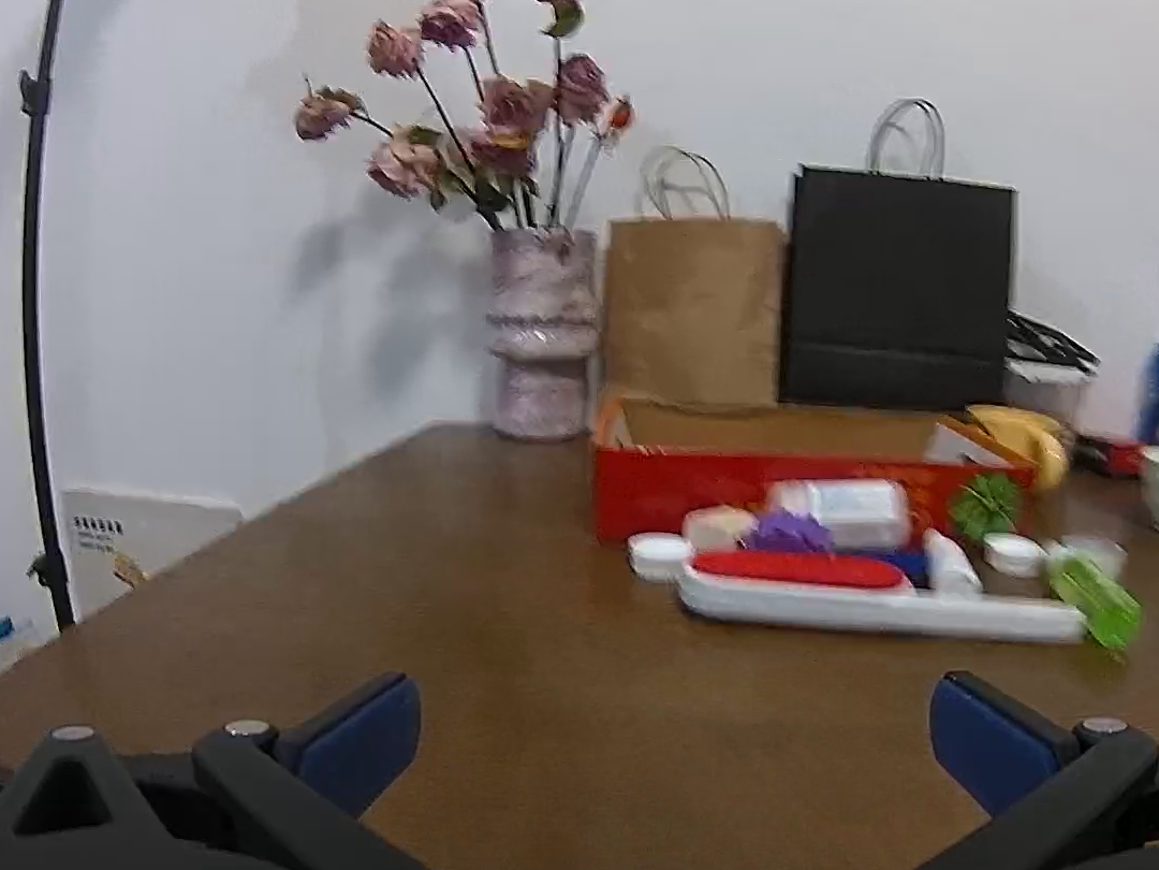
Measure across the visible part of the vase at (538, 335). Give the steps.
Physical size ≈ 12.3 cm
Endpoints: (492, 335), (599, 335)
Size in pixels = 599 - 492 = 107 px
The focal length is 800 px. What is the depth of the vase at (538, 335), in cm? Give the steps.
Depth = focal length · physical size / size in pixels = 800 · 12.3 / 107 = 92.0 cm
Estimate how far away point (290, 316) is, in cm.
101.9
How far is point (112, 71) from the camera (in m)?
0.942
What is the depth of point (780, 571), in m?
0.448
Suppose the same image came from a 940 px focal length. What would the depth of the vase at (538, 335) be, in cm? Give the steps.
Depth = focal length · physical size / size in pixels = 940 · 12.3 / 107 = 108.1 cm
